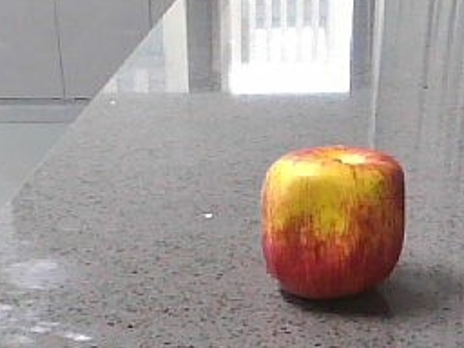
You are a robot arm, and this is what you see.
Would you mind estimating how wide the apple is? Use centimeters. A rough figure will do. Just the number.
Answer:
6
